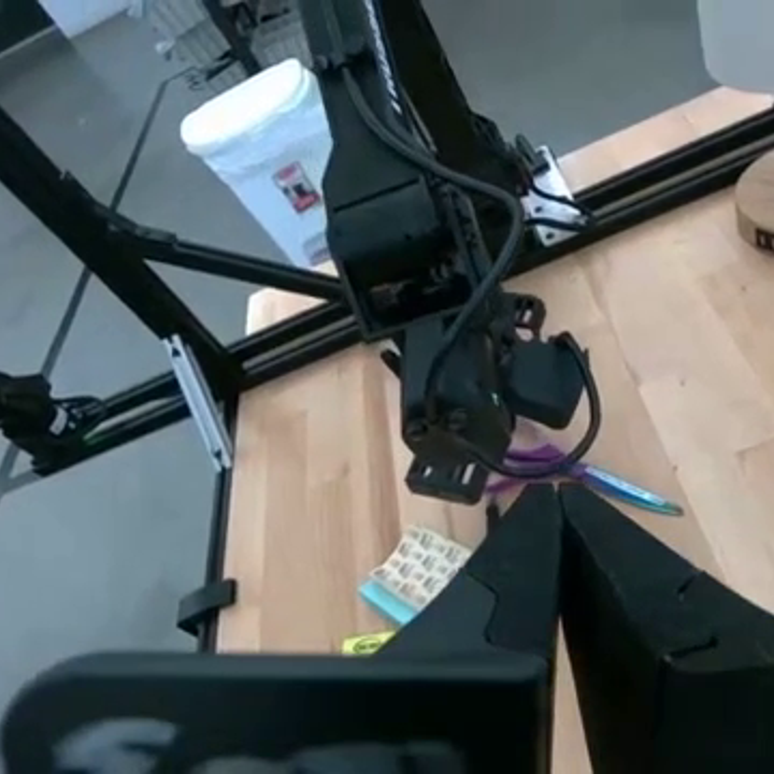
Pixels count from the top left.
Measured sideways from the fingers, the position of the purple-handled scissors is 12.3 centimeters to the right.
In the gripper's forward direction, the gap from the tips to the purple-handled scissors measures 36.8 centimeters.
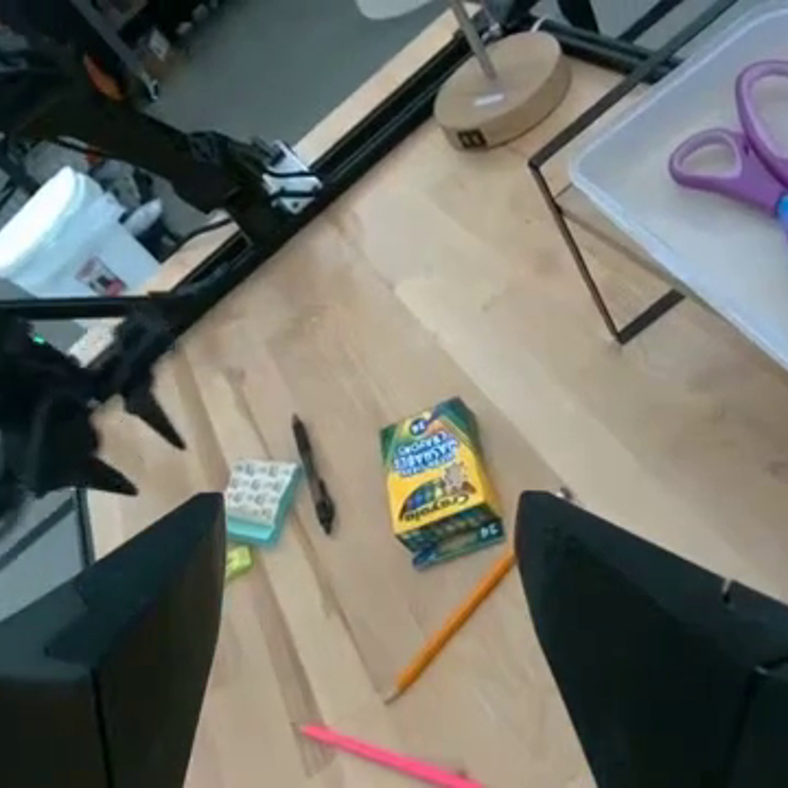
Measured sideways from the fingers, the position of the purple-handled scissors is 21.2 centimeters to the right.
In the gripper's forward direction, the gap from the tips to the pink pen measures 28.6 centimeters.
